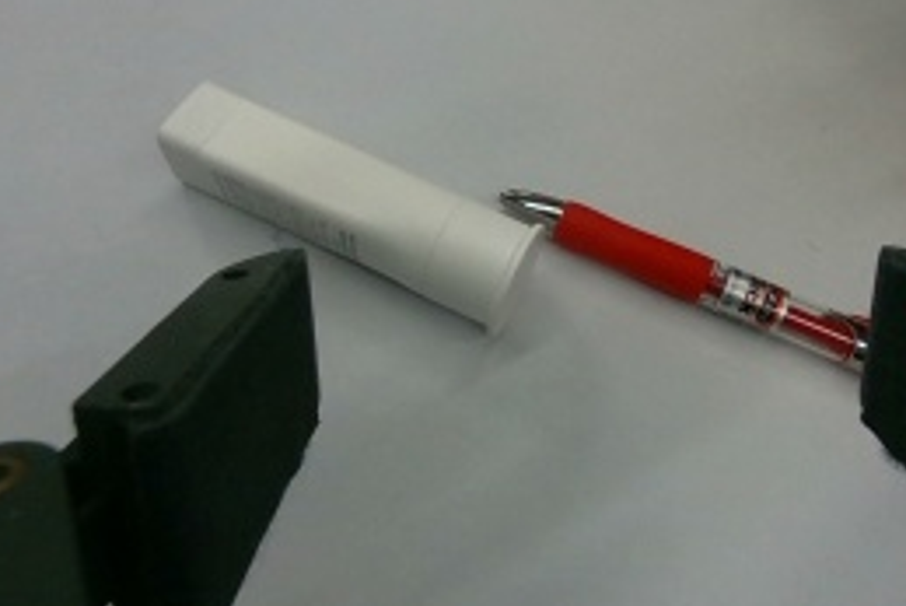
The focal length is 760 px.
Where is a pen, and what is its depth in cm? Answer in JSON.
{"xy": [652, 260], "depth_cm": 18.5}
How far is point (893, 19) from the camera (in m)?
0.252
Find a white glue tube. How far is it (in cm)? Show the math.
Pixel: (250, 159)
Edge pixels: (164, 123), (519, 281)
Size in pixels = √((519 − 164)² + (281 − 123)²) = 389 px
True size ≈ 9.0 cm
Distance from the camera = focal length × true size / size in pixels = 760 × 9.0 / 389 = 17.6 cm
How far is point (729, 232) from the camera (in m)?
0.201
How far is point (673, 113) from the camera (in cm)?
21.9
